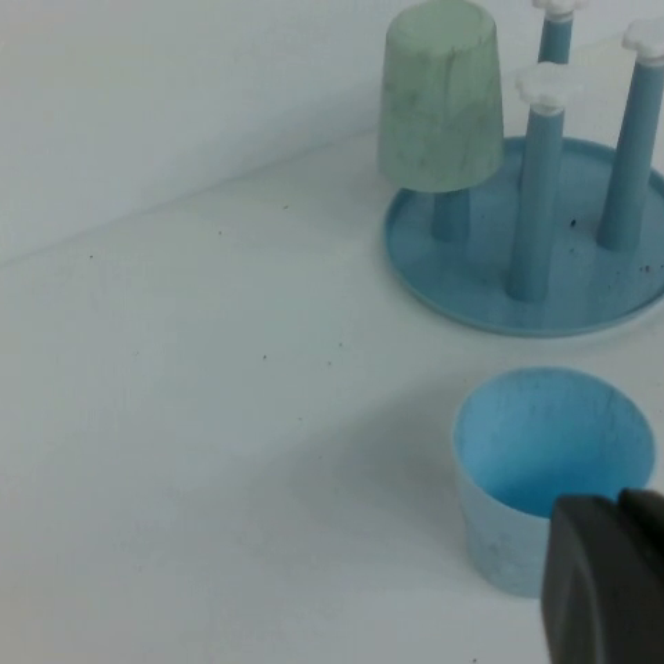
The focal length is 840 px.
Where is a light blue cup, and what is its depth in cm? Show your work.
Pixel: (542, 435)
Edge pixels: (466, 534), (609, 386)
Size in pixels = sqrt((609 - 466)^2 + (534 - 386)^2) = 206 px
Physical size ≈ 9.2 cm
Depth = focal length * physical size / size in pixels = 840 * 9.2 / 206 = 37.5 cm
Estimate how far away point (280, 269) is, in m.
0.592
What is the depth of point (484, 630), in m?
0.394
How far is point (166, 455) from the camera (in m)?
0.489
